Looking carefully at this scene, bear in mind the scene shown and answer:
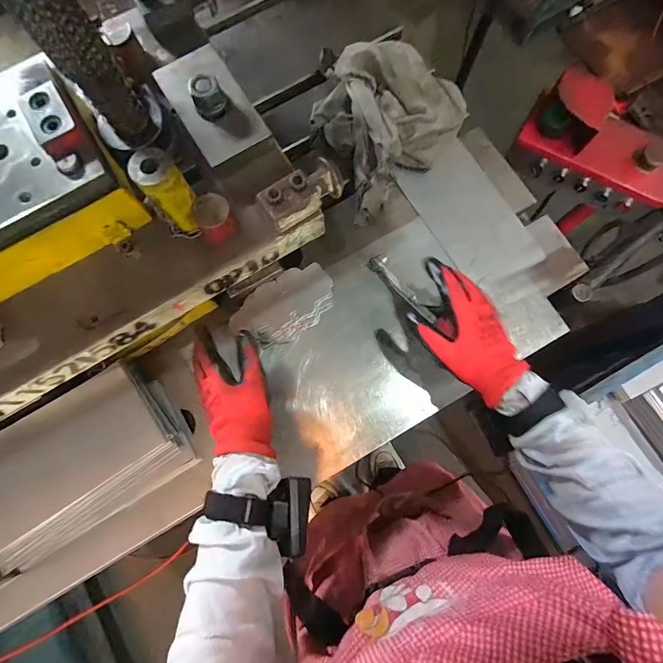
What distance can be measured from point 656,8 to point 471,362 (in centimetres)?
239.2

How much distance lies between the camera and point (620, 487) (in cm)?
33.0

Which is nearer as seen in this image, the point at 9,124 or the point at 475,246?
the point at 9,124

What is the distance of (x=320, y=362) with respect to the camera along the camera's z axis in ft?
1.70

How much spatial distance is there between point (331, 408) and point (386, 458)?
0.82m

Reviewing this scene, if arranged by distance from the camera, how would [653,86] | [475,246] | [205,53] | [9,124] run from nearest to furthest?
[9,124] → [205,53] → [475,246] → [653,86]

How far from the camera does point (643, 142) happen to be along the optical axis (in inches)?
33.75

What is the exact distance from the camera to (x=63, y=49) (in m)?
0.29

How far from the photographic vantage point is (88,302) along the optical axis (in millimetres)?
423

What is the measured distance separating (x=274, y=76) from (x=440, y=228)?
388 mm

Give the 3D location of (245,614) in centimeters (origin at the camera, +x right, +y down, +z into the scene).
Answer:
(-7.0, 23.0, 29.9)

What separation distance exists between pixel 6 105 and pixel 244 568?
494mm

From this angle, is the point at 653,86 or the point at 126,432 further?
the point at 653,86

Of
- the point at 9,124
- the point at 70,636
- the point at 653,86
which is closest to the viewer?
the point at 9,124

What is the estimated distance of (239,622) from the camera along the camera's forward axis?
0.29 metres

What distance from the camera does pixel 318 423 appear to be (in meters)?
0.51

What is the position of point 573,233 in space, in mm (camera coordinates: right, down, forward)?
(693, -280, 1058)

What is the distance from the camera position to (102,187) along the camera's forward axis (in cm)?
36.3

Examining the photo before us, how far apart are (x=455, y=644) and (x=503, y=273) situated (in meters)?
0.47

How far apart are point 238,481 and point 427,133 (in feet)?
1.78

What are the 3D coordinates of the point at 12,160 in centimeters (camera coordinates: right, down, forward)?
(-30.7, -16.5, 35.5)

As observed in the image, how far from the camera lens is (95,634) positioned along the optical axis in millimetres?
1253

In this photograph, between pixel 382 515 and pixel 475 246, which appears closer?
pixel 382 515
